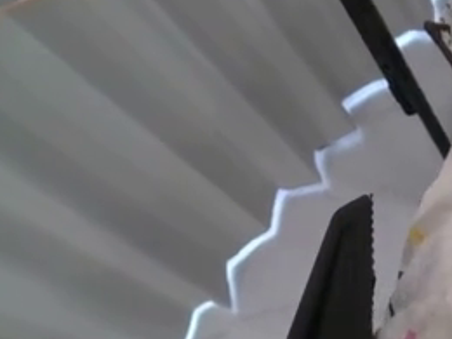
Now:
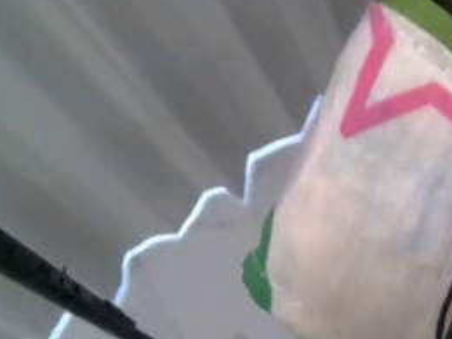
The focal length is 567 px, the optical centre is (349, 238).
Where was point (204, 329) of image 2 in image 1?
out of view
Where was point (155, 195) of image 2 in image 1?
[147, 326]
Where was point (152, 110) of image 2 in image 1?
[122, 251]
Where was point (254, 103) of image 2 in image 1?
[218, 216]
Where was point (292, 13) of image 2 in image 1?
[230, 126]
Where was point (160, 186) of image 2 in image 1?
[150, 317]
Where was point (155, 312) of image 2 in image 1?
out of view
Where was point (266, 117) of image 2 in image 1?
[233, 224]
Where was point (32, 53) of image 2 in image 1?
out of view
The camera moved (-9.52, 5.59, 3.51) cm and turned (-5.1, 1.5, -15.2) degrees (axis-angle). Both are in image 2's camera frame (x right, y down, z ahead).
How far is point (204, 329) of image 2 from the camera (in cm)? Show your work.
Same point in image 1: out of view, so can't triangulate
Depth ≈ 128.2 cm
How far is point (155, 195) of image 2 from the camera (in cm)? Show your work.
Same point in image 1: (147, 326)
Lens distortion: small
Without the rotation = (147, 326) rotated by (5.1, -1.5, 15.2) degrees = (122, 218)
Disparity in x = 122 - 155 = -33 px
Pixels from centre = 122 - 349 = -227 px
Depth = (focal length · move right - pixels from centre · move ahead) / disparity = (567 · (-9.52) - (-227) · 3.51) / (-33) = (-5397.84 - (-796.77)) / (-33) = -4601.07 / (-33) = 139.4 cm
